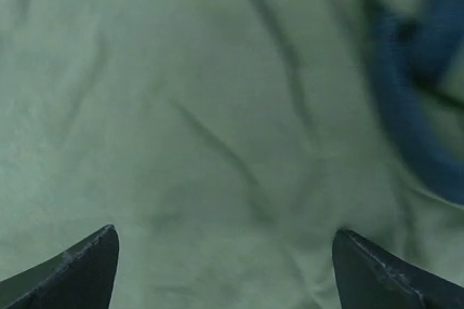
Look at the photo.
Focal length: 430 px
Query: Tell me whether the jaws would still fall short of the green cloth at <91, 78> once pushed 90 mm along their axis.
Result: No.
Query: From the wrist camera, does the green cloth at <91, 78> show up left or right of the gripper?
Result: I'm going with left.
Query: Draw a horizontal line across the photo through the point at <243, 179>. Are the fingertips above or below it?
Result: In the photo, the fingertips are below the point at <243, 179>.
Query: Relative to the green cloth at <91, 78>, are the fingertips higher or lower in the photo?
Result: The fingertips are lower in the photo.
